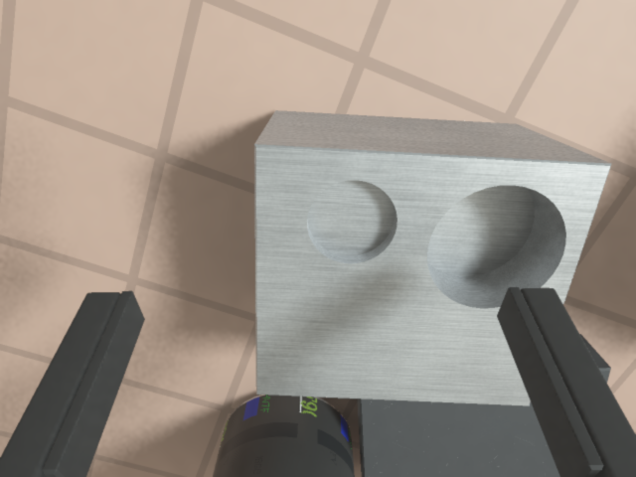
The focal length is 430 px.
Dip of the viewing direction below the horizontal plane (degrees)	66
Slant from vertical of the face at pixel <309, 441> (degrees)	0
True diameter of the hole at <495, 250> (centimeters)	3.8
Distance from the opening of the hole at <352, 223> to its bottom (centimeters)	0.5
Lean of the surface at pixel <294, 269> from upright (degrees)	90
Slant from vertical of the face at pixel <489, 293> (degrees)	0
